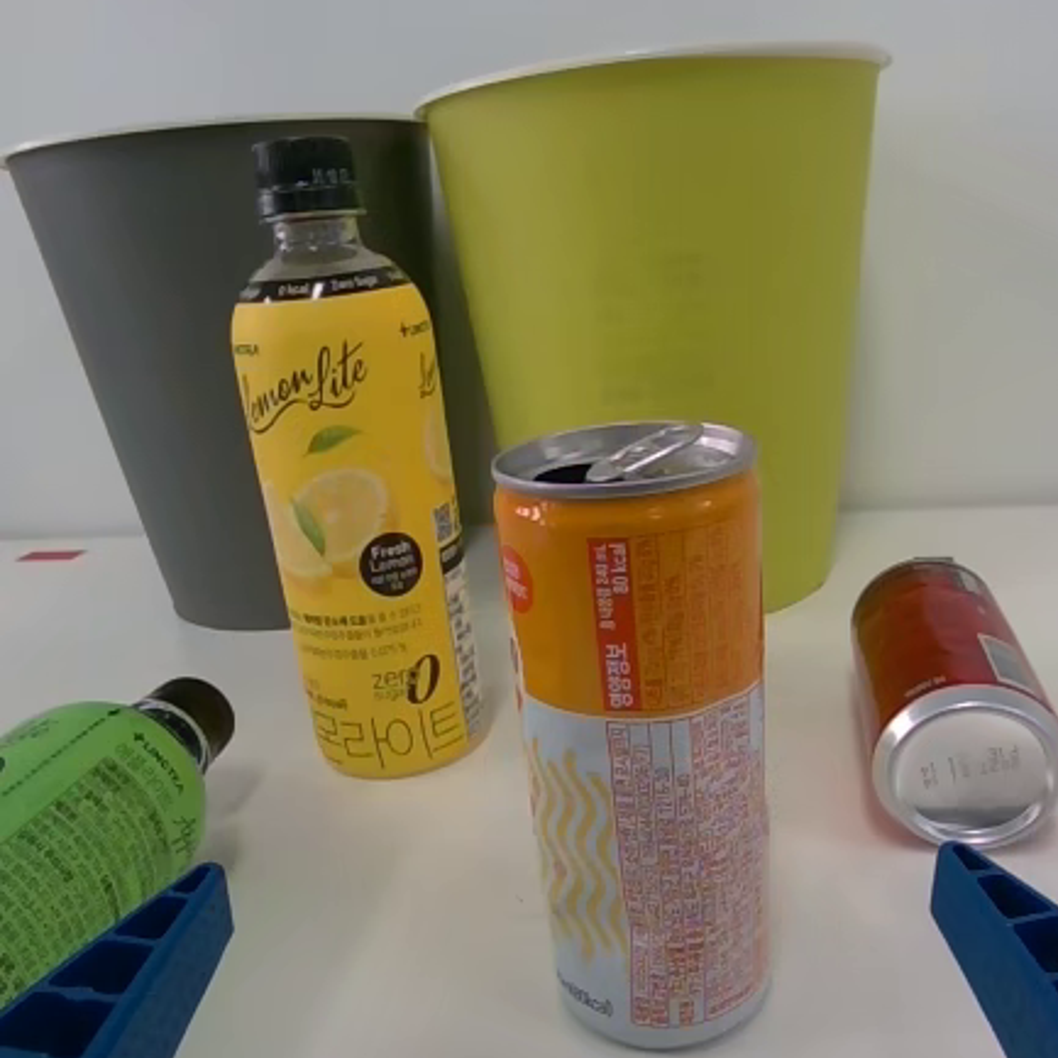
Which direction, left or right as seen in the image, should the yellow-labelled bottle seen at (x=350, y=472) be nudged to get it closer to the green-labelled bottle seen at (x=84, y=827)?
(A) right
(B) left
(B) left

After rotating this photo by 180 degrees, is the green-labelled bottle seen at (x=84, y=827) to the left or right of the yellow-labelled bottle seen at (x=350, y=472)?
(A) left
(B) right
(B) right

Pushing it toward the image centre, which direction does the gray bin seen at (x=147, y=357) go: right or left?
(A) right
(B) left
(A) right

